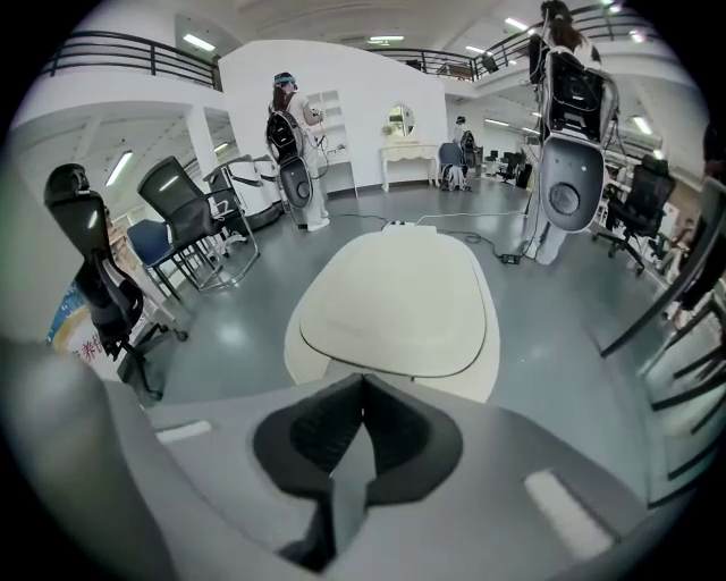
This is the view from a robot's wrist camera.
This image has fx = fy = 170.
(1) Estimate depth: the spot at (475, 196). A rough figure will do.
Solution: 2.0 meters.
(2) Estimate depth: the spot at (334, 149). A rough figure will do.
Solution: 2.5 meters.
(3) Estimate depth: the spot at (271, 243). A rough figure will do.
Solution: 1.6 meters.
(4) Estimate depth: the spot at (368, 183). A rough figure will do.
Solution: 3.0 meters.
(5) Estimate depth: the spot at (504, 220). A rough figure will do.
Solution: 1.3 meters.
